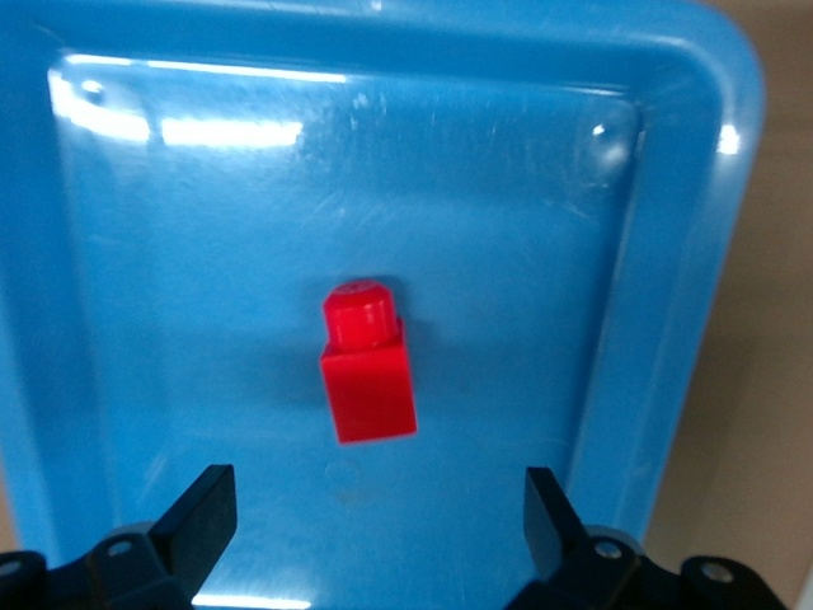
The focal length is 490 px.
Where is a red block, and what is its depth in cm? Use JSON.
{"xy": [367, 388], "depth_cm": 18.7}
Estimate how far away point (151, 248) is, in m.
0.196
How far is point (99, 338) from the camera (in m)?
0.207
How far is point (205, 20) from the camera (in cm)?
15.6
